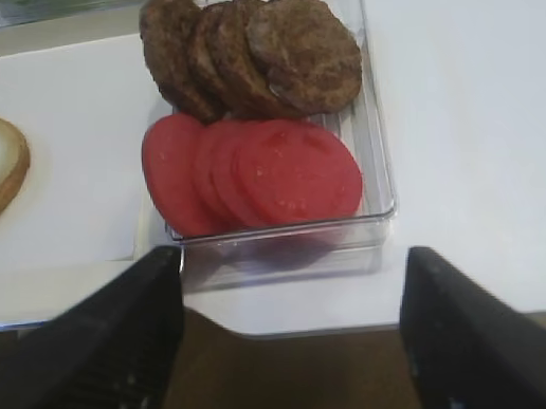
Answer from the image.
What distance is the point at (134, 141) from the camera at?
Approximately 39.4 centimeters.
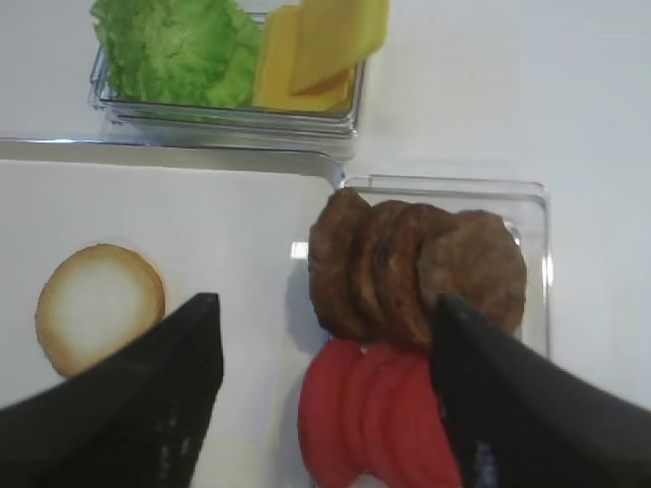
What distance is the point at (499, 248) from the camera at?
Approximately 32.5 centimeters.
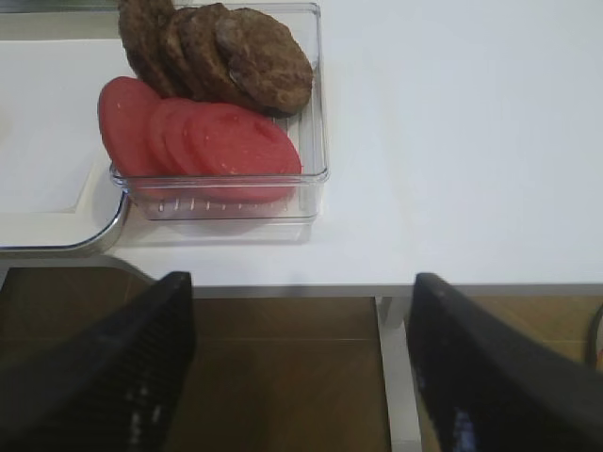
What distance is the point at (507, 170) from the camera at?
Approximately 34.5 centimeters.
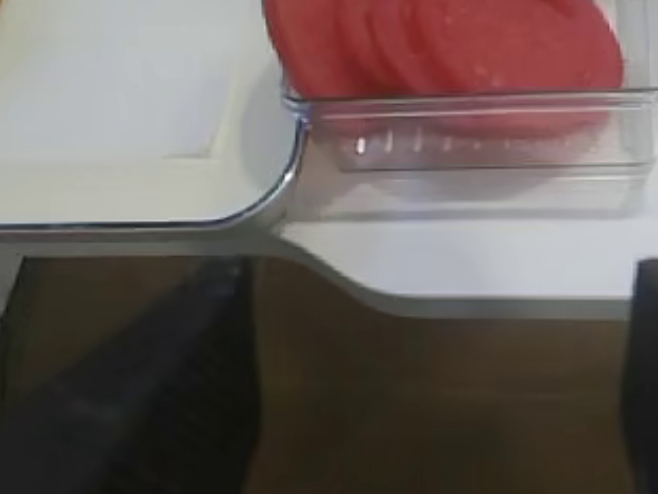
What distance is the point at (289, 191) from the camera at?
Approximately 37.0 centimeters.
